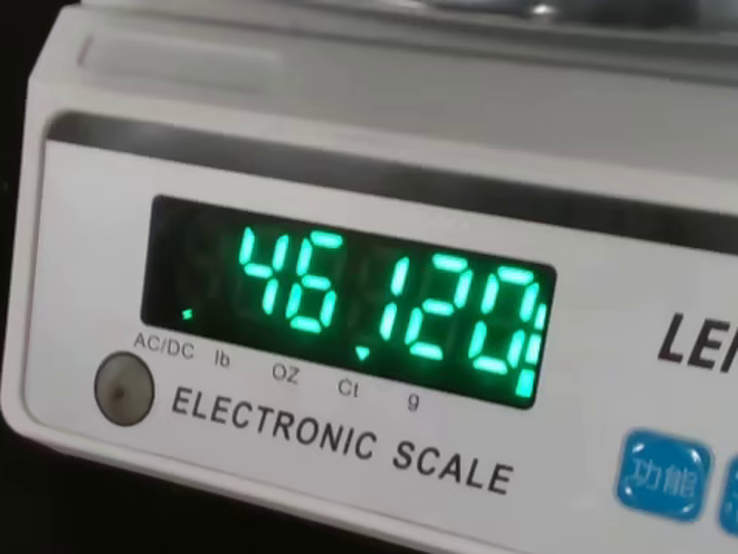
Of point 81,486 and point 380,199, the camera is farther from point 81,486.
